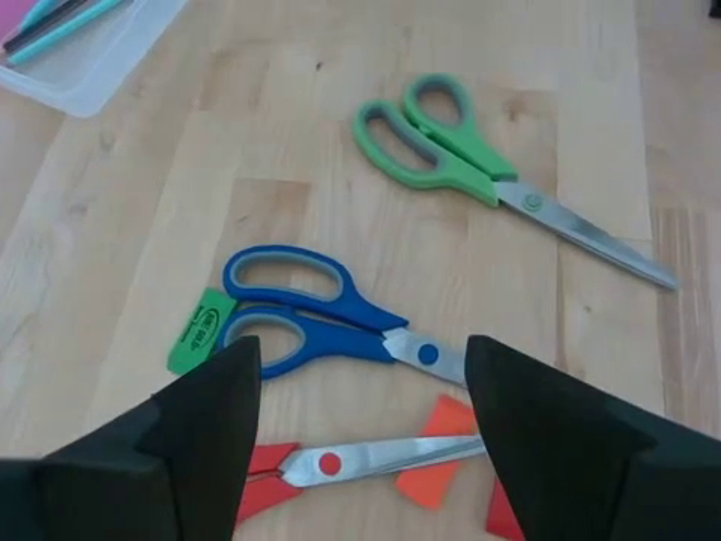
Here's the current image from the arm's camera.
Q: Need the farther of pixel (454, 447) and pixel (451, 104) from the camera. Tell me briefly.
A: Pixel (451, 104).
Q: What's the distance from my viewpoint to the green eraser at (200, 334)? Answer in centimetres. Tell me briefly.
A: 25.2 cm, roughly.
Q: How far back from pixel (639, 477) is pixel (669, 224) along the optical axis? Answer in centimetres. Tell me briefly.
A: Approximately 20.9 cm.
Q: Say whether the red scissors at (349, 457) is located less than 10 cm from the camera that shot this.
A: No.
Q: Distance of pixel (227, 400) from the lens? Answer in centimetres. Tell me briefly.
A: It's 7.8 cm away.
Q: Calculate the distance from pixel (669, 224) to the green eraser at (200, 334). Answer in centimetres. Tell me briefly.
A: Somewhere around 25.5 cm.
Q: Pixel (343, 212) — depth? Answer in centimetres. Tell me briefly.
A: Somewhere near 28.3 cm.
